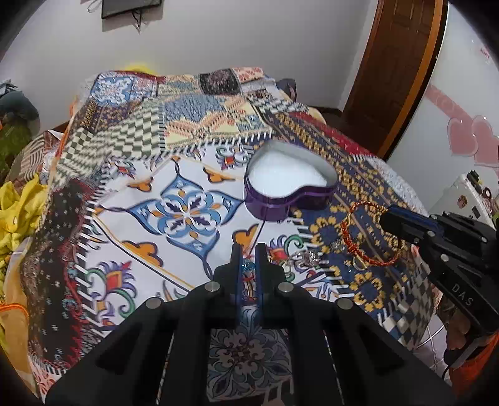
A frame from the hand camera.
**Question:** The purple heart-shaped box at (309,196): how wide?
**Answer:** Roughly 3.6 inches.

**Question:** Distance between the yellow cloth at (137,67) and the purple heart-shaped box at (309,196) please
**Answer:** Roughly 55.8 inches.

